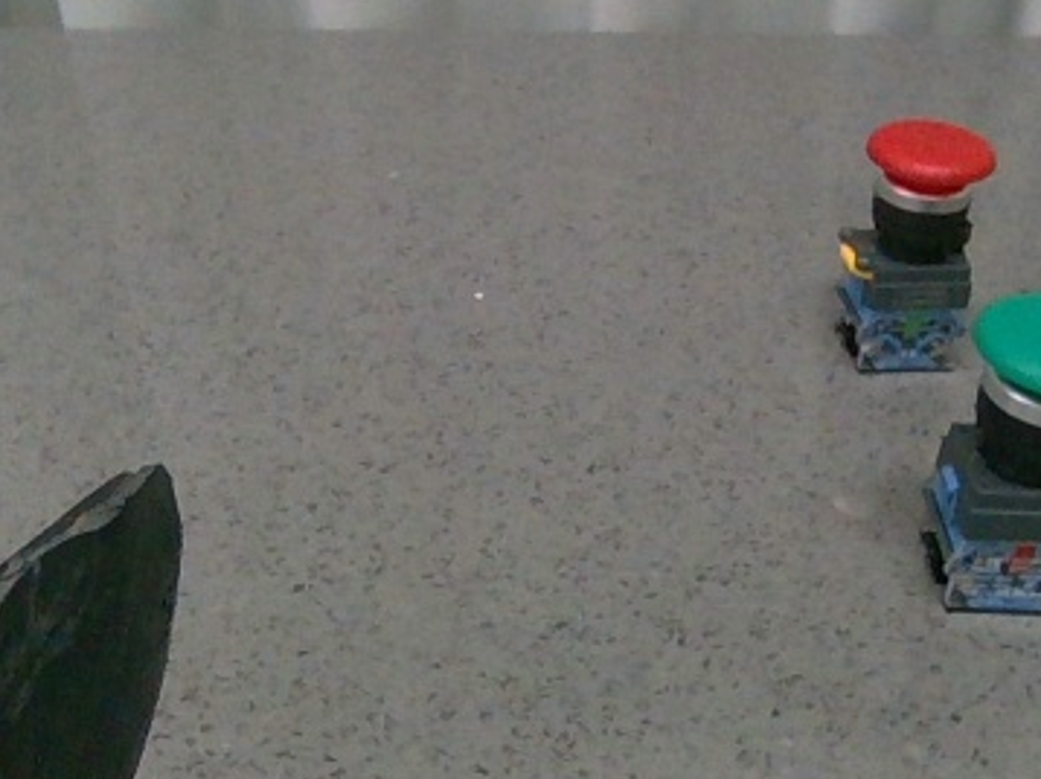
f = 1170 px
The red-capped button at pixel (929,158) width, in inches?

1.4

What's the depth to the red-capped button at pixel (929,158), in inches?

13.5

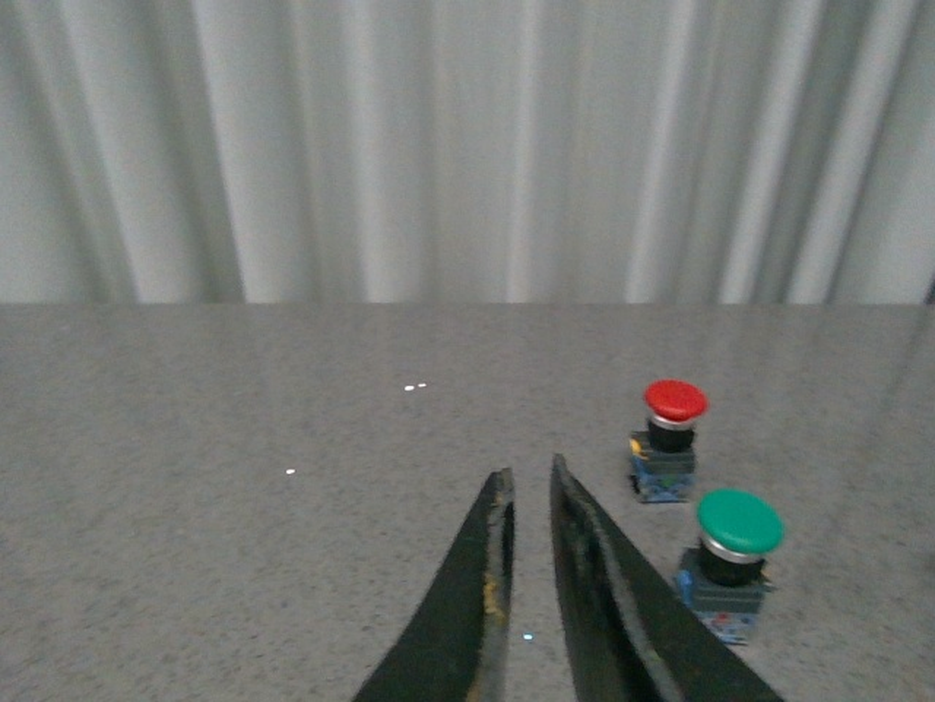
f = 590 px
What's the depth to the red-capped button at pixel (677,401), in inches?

13.8

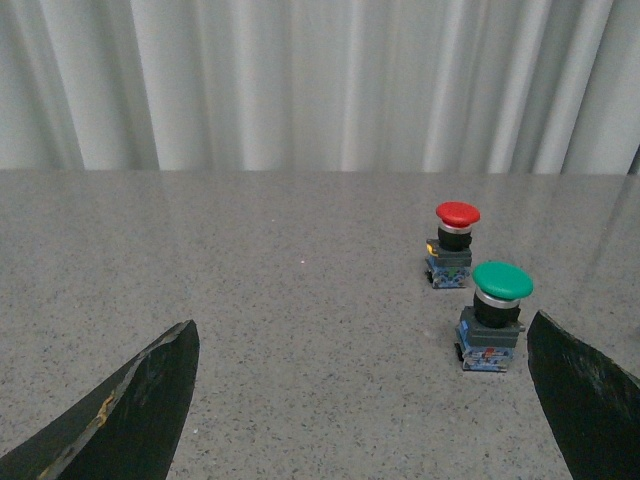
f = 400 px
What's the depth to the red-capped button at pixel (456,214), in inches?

13.6

